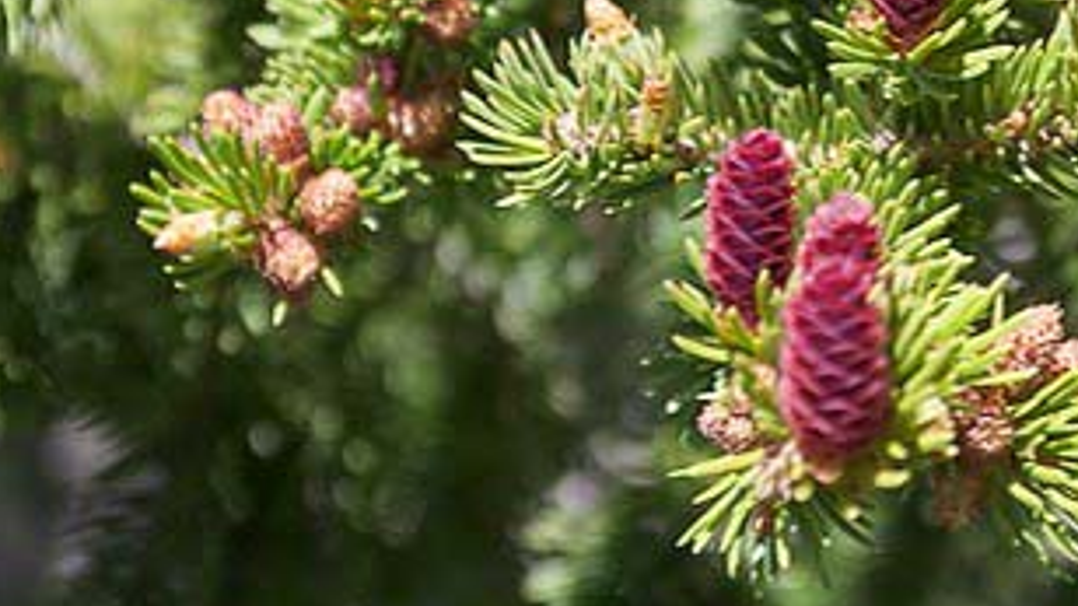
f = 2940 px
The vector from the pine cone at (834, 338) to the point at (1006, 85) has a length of 2.2 in.
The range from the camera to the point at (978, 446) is 13.4 in.
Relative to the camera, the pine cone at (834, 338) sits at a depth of 12.6 in.
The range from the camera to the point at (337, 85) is 15.1 in.
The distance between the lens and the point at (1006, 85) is 14.5 in.
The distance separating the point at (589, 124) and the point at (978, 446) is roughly 2.4 in.
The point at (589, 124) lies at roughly 14.1 in from the camera.
